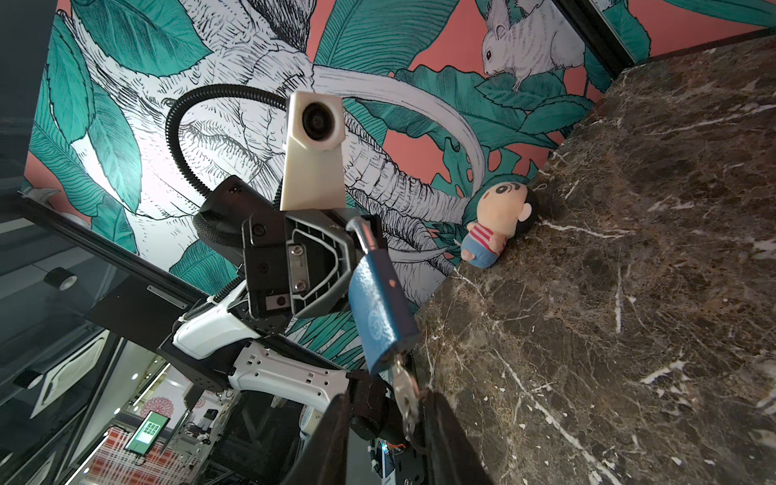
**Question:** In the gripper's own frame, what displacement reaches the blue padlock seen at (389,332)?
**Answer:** 0.3 cm to the right, then 2.3 cm up, then 0.9 cm forward

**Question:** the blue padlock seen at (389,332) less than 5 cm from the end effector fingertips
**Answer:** yes

